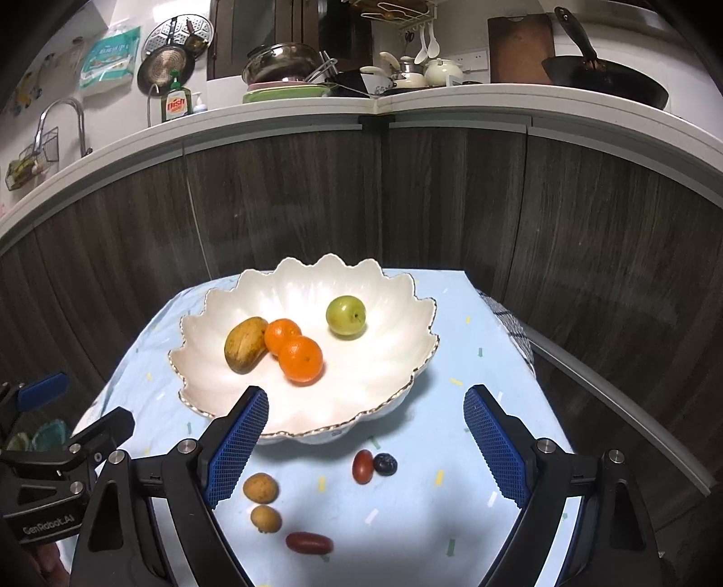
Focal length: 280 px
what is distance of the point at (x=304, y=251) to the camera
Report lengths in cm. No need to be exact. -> That's 63 centimetres.
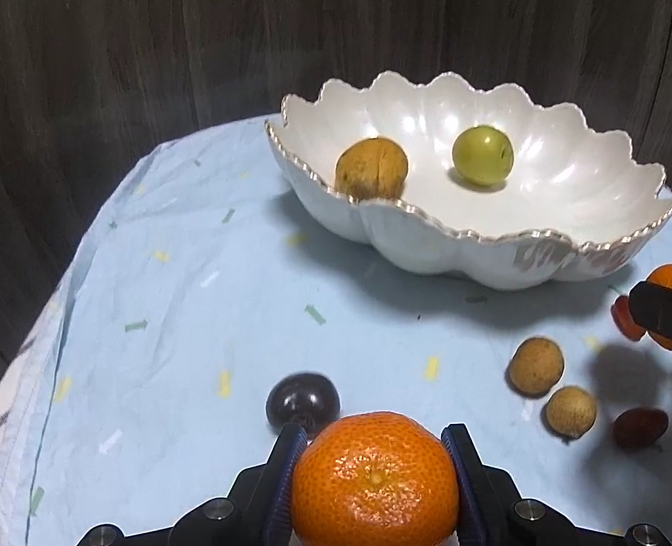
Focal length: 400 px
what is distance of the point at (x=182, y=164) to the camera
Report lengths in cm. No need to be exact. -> That's 37 centimetres.
